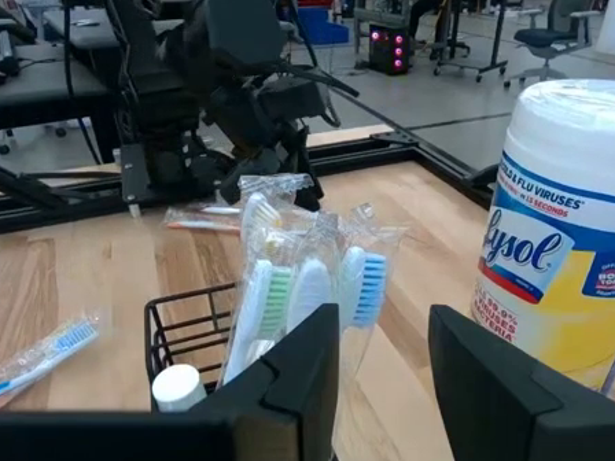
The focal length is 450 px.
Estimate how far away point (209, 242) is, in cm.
51.5
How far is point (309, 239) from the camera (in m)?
0.155
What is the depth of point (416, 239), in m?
0.520
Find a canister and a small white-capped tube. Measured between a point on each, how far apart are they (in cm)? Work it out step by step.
Canister: at (603, 231), depth ≈ 22.3 cm
Small white-capped tube: at (177, 387), depth ≈ 21.3 cm
Difference in the image plane ≈ 22.3 cm
Depth difference = 22.3 - 21.3 = 1.0 cm
Distance = sqrt(difference in the image plane^2 + depth difference^2) = sqrt(22.3^2 + 1.0^2) = 22.3 cm
